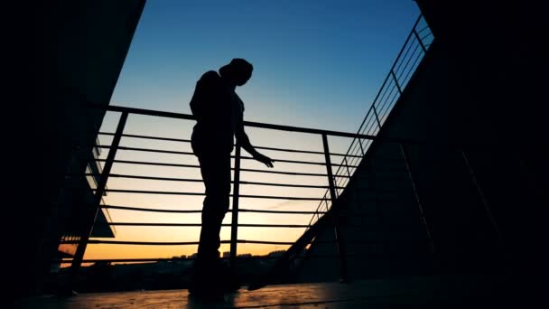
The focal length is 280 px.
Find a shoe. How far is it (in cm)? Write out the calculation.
Pixel: (206, 295)
Edges: (189, 294), (224, 298)
Size in pixels = √((224 − 189)² + (298 − 294)²) = 35 px
Actual size ≈ 20.5 cm
Distance = focal length × actual size / size in pixels = 280 × 20.5 / 35 = 164.0 cm
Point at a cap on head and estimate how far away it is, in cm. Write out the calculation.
Pixel: (237, 70)
Edges: (219, 69), (251, 72)
Size in pixels = √((251 − 219)² + (72 − 69)²) = 32 px
Actual size ≈ 24.4 cm
Distance = focal length × actual size / size in pixels = 280 × 24.4 / 32 = 213.5 cm
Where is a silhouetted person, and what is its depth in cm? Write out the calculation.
Pixel: (216, 163)
Edges: (207, 295), (227, 64)
Size in pixels = √((227 − 207)² + (295 − 64)²) = 232 px
Actual size ≈ 162.5 cm
Distance = focal length × actual size / size in pixels = 280 × 162.5 / 232 = 196.1 cm
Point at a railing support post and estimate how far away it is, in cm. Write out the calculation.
Pixel: (97, 201)
Edges: (69, 288), (125, 111)
Size in pixels = √((125 − 69)² + (288 − 111)²) = 186 px
Actual size ≈ 125.6 cm
Distance = focal length × actual size / size in pixels = 280 × 125.6 / 186 = 189.1 cm
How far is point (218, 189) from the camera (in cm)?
196.0
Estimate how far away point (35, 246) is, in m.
1.73
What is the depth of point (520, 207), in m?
3.07
